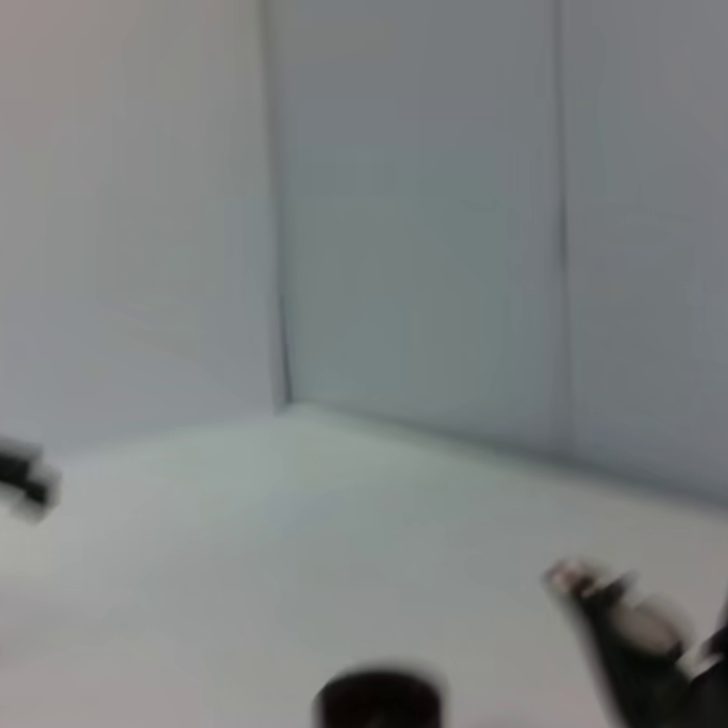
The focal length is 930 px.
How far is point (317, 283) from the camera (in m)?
0.960
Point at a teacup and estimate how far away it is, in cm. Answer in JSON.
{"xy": [378, 704], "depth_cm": 36.7}
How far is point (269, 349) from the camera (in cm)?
102.3
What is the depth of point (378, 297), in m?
0.886
